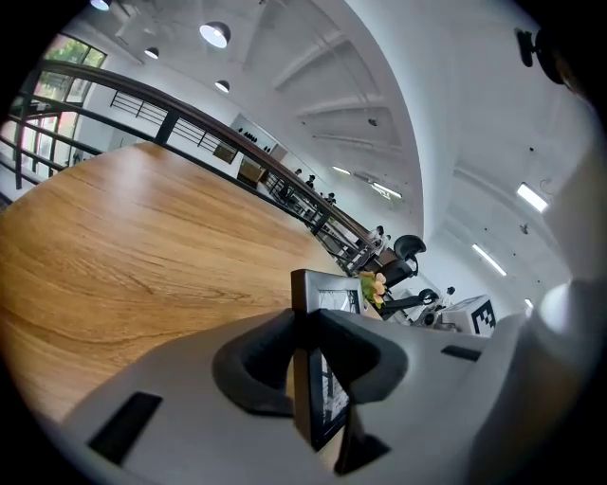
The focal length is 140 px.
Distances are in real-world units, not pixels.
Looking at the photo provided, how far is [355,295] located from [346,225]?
139.0 centimetres

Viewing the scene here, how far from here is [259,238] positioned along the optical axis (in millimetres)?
404

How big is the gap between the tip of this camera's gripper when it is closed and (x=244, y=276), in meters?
0.181

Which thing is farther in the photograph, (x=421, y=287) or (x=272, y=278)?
(x=421, y=287)

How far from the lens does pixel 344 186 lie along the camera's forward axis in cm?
573.7

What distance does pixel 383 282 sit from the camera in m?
0.340

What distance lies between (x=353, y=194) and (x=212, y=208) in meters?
6.030

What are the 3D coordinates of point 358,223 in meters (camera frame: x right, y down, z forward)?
(2.200, -0.727, 5.537)

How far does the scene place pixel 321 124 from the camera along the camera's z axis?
4202 millimetres

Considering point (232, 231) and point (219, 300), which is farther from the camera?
point (232, 231)

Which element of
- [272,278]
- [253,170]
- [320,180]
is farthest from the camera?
[320,180]

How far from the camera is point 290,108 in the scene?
4.079 meters

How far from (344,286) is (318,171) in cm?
652.9

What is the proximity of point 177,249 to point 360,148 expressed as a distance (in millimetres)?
5425

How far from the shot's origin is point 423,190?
1.766 meters

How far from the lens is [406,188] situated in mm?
4113

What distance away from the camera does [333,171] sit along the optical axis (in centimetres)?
581.7

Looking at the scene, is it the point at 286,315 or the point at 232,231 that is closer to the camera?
the point at 286,315

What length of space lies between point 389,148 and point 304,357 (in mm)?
4647

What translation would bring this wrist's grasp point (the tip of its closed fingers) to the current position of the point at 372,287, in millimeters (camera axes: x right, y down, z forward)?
(155, 57, 202)

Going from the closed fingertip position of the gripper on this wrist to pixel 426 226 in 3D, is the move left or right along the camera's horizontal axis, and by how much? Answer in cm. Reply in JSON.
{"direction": "right", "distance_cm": 296.2}

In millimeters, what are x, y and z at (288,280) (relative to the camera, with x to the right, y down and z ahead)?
(-35, 96, 334)

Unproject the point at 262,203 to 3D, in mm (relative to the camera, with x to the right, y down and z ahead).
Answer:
(-217, -199, 721)

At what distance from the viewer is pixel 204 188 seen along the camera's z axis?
399 millimetres

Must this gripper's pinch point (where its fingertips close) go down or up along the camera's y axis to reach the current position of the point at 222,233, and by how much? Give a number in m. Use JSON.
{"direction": "up", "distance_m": 0.071}

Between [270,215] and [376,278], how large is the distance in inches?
20.15

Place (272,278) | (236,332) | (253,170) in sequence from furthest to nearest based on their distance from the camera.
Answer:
(253,170)
(272,278)
(236,332)
